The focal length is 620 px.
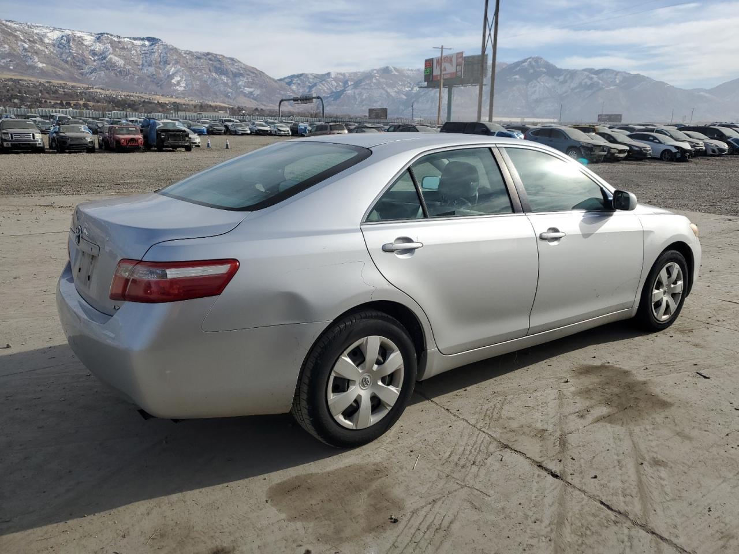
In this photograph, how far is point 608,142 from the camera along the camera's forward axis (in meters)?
29.5

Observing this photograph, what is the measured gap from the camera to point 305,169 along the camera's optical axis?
11.3 feet

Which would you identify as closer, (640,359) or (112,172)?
(640,359)

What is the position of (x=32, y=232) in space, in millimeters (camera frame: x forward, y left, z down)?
(8719, 4709, -617)

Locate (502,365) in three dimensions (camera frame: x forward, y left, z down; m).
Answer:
(4.45, -0.95, 0.63)

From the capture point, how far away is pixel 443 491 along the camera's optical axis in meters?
2.93

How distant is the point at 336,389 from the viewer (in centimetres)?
313

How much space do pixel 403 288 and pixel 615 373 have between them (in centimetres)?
197

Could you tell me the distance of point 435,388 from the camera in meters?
4.09

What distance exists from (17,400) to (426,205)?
2716 millimetres

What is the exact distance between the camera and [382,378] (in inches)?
130

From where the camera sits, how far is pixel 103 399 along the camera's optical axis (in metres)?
3.81

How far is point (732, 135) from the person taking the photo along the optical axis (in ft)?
128

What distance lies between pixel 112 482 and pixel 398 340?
1551 millimetres

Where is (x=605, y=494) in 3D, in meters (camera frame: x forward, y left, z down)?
(2.91, -1.10, 1.02)

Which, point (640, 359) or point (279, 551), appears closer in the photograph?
point (279, 551)

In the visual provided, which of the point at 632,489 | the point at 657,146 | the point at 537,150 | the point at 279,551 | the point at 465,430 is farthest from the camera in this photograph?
the point at 657,146

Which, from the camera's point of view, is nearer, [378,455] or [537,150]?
[378,455]

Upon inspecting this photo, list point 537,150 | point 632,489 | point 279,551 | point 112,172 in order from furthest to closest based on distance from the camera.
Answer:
point 112,172, point 537,150, point 632,489, point 279,551

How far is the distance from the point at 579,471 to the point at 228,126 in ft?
214

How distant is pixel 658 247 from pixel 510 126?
3968 cm

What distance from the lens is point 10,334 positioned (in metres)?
4.78

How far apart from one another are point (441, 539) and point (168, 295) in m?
1.54
